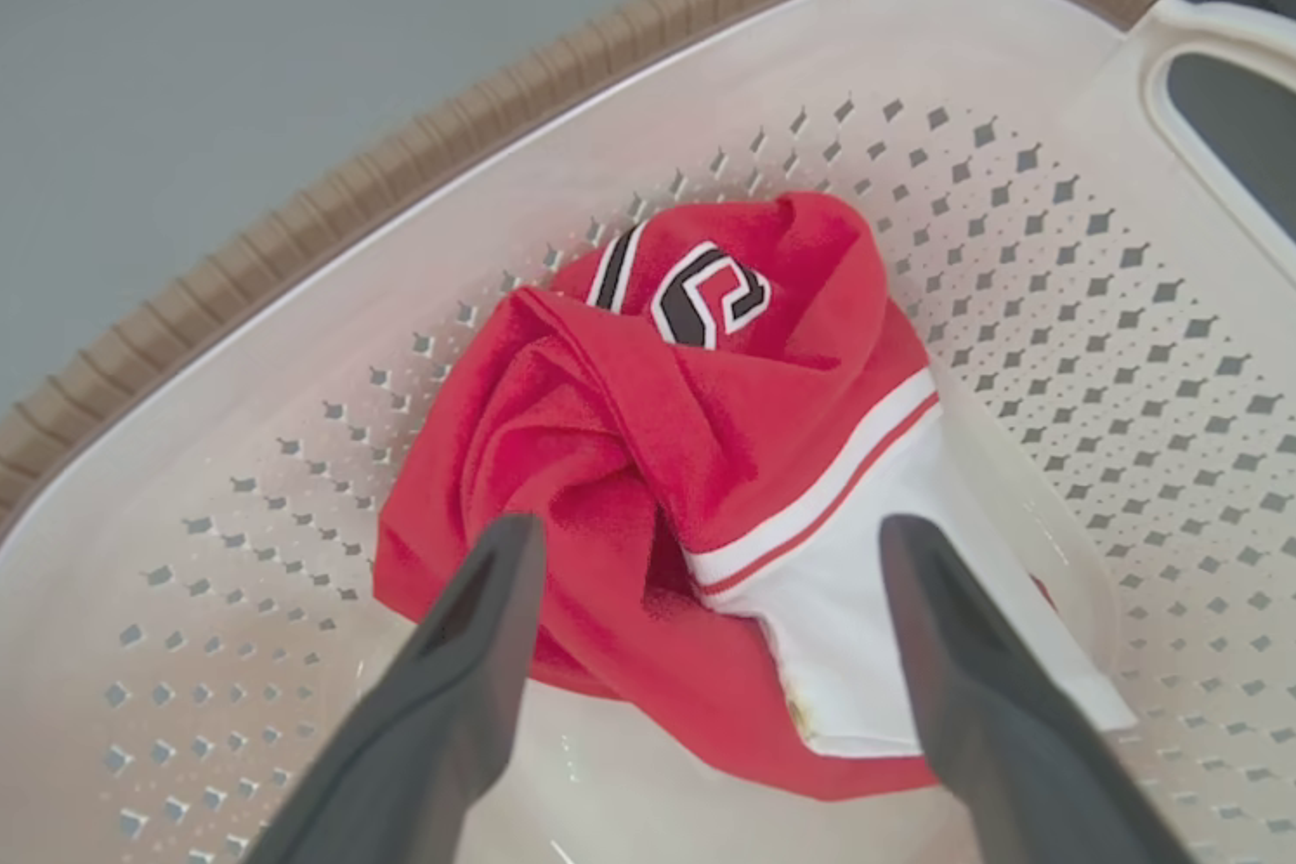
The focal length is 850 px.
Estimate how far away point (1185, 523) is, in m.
0.213
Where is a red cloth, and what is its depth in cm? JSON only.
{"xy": [649, 412], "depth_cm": 16.8}
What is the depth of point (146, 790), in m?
0.200
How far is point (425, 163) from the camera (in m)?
0.166
